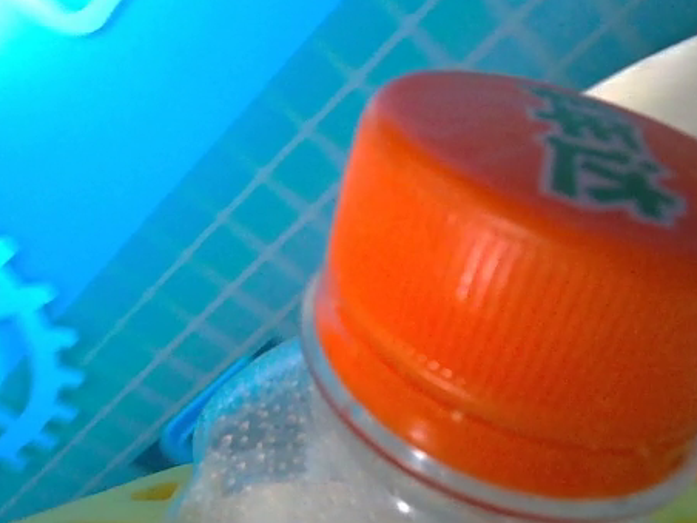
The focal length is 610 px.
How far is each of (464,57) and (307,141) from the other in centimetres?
9.4

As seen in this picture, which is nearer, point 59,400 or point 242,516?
point 242,516

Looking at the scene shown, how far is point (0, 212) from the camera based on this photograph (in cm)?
36.0

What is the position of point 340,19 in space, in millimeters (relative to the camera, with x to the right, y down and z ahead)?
(-4, -119, 297)

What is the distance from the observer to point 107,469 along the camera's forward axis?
18.75 inches

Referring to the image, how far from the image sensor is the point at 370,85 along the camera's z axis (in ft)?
1.031

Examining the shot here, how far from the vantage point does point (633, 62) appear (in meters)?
0.302

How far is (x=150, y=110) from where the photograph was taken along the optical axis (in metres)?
0.325

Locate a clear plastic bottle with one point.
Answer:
(548, 278)

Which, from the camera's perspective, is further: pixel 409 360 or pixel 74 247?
pixel 74 247

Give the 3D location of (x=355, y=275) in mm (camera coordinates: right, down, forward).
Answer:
(1, 1, 65)

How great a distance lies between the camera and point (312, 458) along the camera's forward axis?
0.062 meters

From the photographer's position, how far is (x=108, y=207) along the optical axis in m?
0.356

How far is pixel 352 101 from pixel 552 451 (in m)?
0.281

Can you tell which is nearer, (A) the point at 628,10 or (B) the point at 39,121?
(A) the point at 628,10

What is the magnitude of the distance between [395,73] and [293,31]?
0.055 m

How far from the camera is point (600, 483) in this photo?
0.060 meters

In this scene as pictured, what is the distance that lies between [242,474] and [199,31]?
28.2 cm
